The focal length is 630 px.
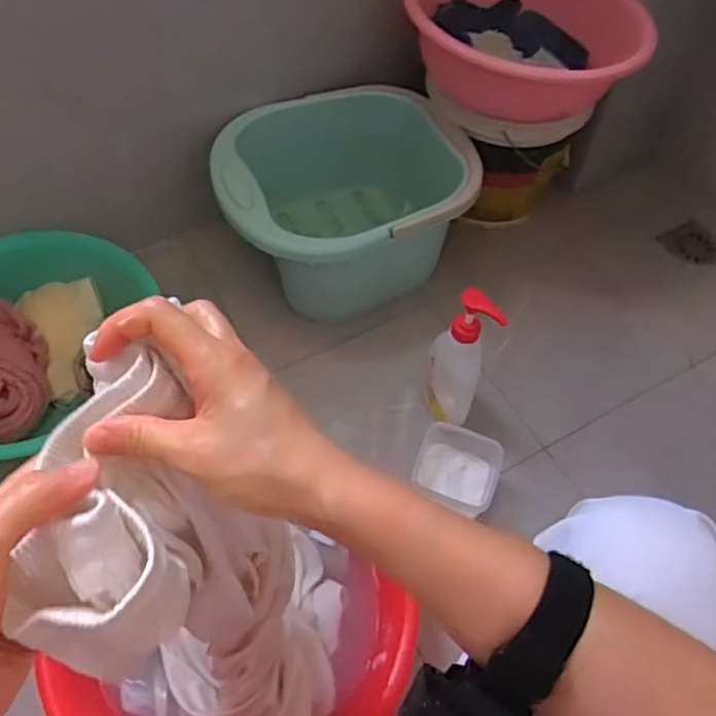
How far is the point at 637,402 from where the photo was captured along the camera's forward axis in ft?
3.124

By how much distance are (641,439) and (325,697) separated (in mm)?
565

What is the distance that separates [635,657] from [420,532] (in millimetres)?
104

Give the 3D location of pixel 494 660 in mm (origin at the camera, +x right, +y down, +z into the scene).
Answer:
(62, 137, 286)

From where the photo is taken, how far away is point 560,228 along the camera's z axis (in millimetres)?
1077

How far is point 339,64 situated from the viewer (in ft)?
3.192

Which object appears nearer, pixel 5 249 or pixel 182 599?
pixel 182 599

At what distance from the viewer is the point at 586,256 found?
3.516ft

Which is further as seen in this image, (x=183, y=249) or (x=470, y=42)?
(x=183, y=249)

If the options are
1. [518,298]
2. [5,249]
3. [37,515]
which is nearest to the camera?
[37,515]

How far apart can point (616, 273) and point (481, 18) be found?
1.516ft

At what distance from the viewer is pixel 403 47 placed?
37.72 inches

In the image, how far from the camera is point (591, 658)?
0.271 metres

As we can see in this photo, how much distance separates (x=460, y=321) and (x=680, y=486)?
402mm

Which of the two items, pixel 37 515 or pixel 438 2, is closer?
pixel 37 515

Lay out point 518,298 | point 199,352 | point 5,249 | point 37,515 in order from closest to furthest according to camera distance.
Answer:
point 37,515
point 199,352
point 5,249
point 518,298

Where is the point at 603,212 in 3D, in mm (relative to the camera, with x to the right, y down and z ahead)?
(433, -257, 1110)

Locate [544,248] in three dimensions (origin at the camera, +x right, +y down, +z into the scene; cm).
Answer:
(31.3, -18.4, 105.6)

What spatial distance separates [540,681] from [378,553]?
8.9 cm

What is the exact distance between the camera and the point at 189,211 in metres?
1.074

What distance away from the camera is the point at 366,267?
997mm

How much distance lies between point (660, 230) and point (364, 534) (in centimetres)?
102.9

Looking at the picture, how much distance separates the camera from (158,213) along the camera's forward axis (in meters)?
1.071
